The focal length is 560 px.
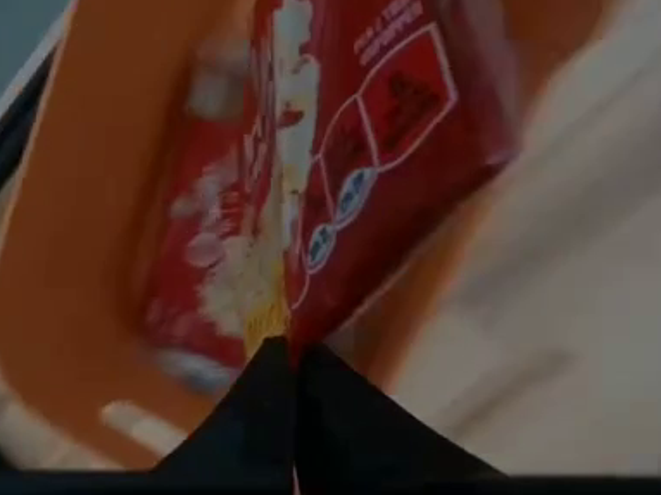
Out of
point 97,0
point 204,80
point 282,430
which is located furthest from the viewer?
point 204,80

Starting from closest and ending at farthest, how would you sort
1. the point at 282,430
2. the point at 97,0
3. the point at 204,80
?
the point at 282,430, the point at 97,0, the point at 204,80

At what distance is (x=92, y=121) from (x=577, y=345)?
0.266 m

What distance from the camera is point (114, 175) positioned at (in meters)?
0.263

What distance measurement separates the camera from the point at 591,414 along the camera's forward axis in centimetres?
31.3

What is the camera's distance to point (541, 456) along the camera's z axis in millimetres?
318

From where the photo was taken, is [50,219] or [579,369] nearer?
[50,219]

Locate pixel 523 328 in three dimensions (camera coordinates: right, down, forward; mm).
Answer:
(101, 44, 313)

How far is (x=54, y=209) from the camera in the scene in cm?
23.2

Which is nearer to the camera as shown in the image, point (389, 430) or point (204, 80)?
point (389, 430)

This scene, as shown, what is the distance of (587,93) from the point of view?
0.299m

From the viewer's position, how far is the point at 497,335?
0.315 meters

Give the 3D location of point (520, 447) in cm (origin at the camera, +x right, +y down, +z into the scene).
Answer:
(10.3, 11.0, 31.9)

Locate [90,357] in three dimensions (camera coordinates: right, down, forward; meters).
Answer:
(-0.124, 0.057, 0.271)

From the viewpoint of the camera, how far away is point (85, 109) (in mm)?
225

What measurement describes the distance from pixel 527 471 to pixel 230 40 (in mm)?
280

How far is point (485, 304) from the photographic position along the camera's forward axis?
0.314 m

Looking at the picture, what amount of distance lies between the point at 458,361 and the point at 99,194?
0.210 m

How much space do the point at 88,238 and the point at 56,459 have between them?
18.8 centimetres

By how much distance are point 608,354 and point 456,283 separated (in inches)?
3.29

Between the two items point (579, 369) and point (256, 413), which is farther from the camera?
point (579, 369)

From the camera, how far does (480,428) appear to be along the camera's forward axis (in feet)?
1.052

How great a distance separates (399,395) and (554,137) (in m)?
0.159
